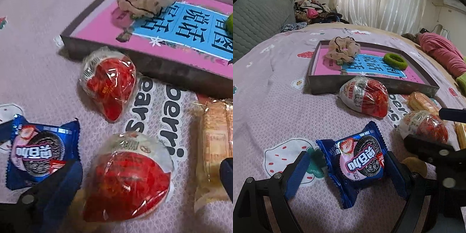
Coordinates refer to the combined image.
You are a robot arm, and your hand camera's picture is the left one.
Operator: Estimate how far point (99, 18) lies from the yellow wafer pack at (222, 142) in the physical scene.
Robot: around 24.3 centimeters
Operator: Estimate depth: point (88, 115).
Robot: around 17.8 centimeters
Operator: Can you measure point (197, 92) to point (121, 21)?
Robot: around 15.7 centimeters
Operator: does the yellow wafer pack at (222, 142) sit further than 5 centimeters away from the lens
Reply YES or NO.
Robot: YES
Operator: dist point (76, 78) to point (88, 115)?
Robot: around 5.5 centimeters
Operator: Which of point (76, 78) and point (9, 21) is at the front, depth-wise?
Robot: point (76, 78)
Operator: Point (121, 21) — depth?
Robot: around 24.4 centimeters
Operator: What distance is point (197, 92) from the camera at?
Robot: around 17.5 centimeters
